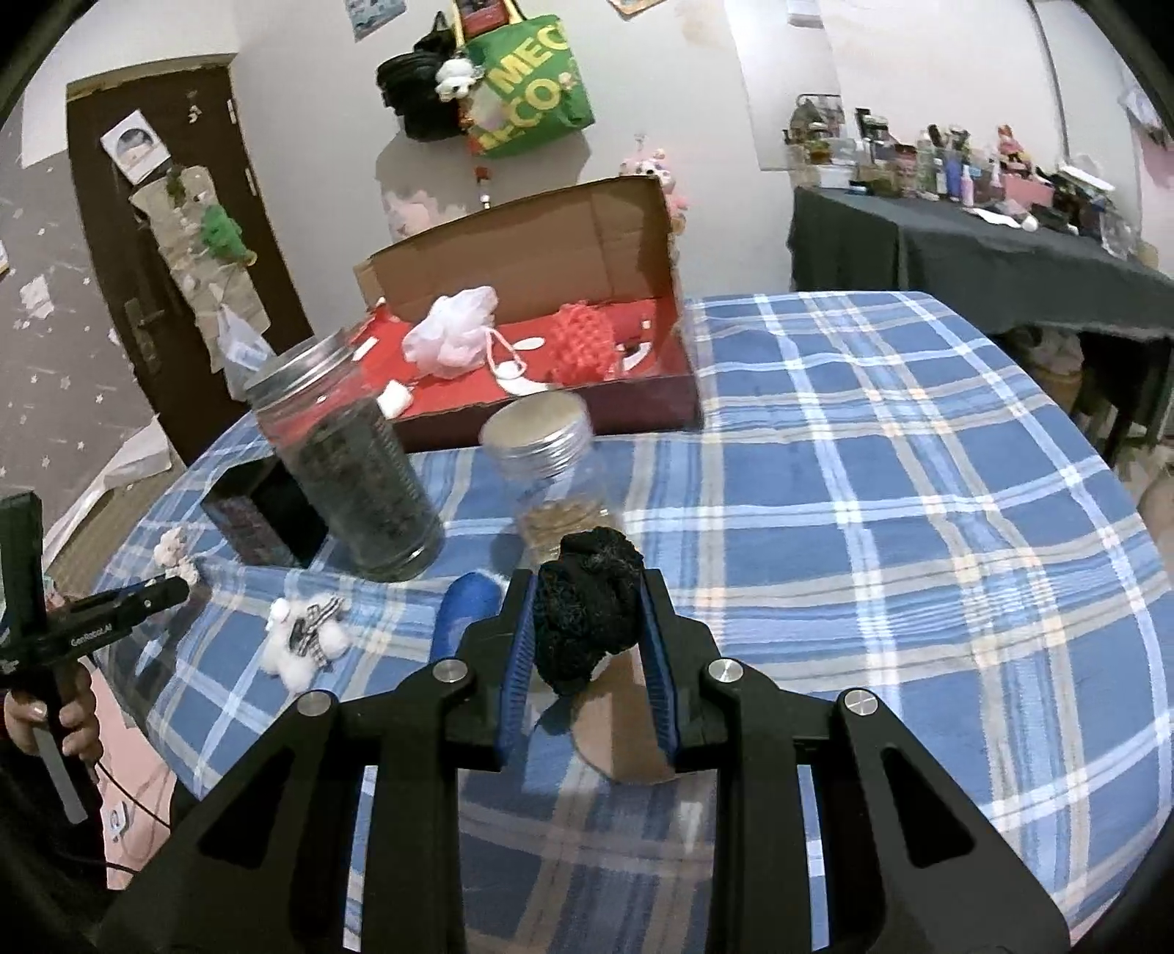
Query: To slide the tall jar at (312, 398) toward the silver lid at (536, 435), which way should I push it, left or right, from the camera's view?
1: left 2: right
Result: 2
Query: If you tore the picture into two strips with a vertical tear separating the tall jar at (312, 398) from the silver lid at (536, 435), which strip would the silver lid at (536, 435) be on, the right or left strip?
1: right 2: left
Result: 1
